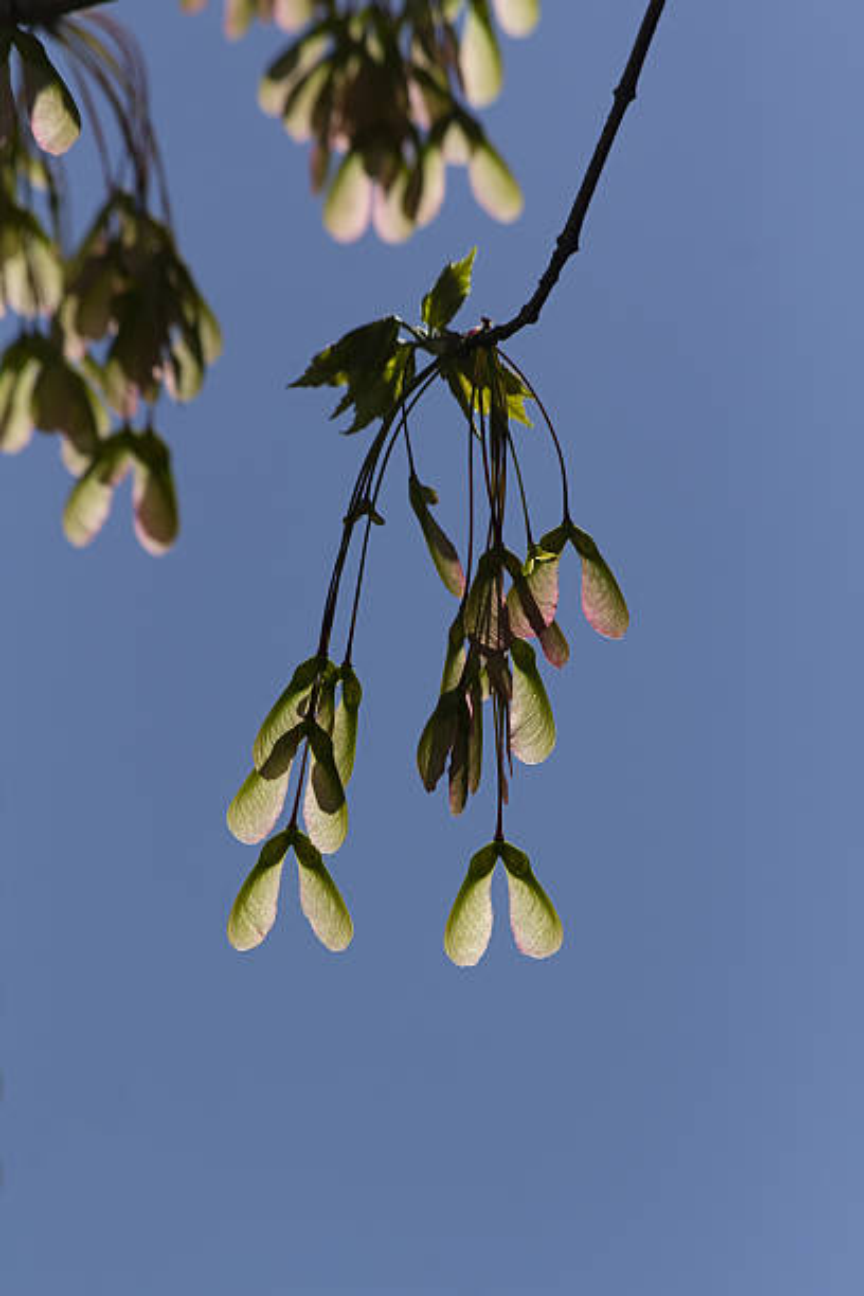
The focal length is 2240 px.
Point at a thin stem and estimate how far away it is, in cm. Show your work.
Pixel: (549, 426)
Endpoints: (502, 352), (568, 515)
Size in the image = √((568 − 502)² + (515 − 352)²) = 176 px
True size ≈ 3.0 cm
Depth = focal length × true size / size in the image = 2240 × 3.0 / 176 = 38.2 cm
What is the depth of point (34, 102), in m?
0.353
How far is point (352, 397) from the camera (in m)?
0.363
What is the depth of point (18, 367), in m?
0.285
